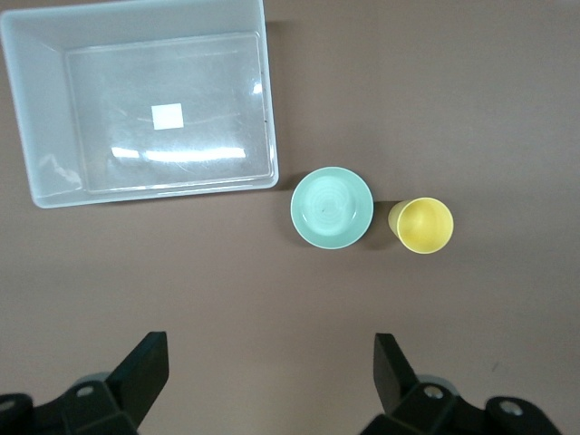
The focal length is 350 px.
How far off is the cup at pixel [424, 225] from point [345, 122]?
0.196 m.
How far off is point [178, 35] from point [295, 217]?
0.318 m.
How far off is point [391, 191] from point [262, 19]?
0.304 m.
